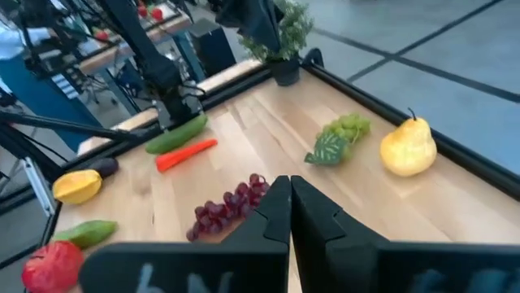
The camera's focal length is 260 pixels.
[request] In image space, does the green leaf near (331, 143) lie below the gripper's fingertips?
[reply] no
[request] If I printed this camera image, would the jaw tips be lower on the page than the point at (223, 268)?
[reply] no
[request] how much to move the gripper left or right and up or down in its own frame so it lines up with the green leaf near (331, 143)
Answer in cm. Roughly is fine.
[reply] right: 11 cm / down: 9 cm
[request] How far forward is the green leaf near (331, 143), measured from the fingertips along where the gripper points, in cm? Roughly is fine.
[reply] 31 cm
